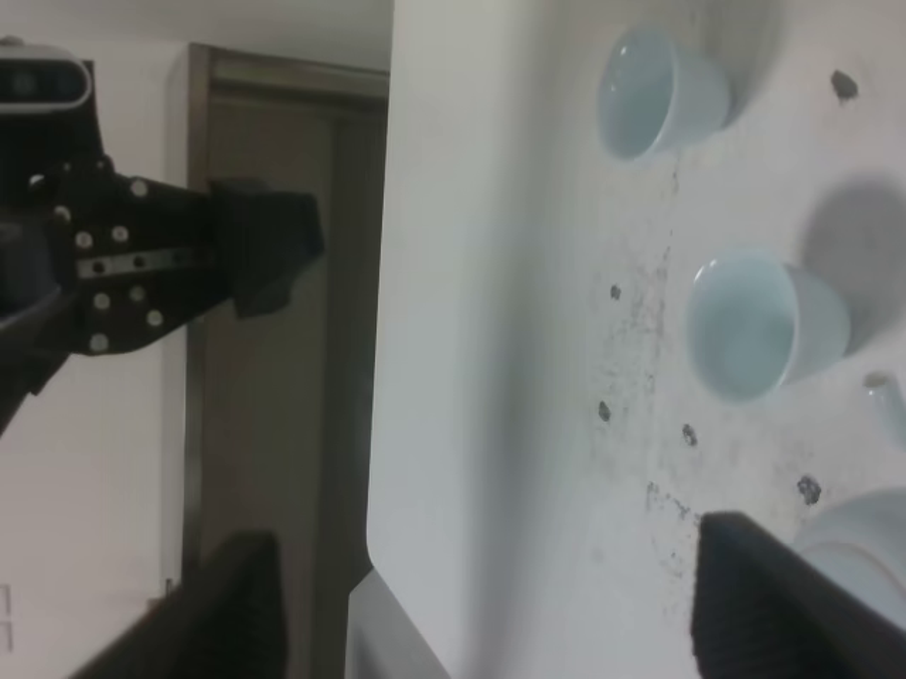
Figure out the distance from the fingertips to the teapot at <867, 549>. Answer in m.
0.130 metres.
